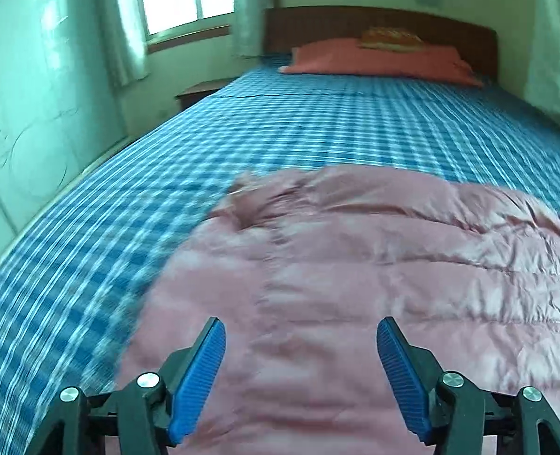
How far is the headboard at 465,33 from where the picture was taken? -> About 1.201m.
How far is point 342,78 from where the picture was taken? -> About 1.083m.
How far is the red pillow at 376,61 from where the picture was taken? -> About 1.137m.
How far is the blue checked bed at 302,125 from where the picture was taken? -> About 0.601m.
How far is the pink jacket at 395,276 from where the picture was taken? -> About 0.208m.
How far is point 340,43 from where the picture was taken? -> About 1.263m.
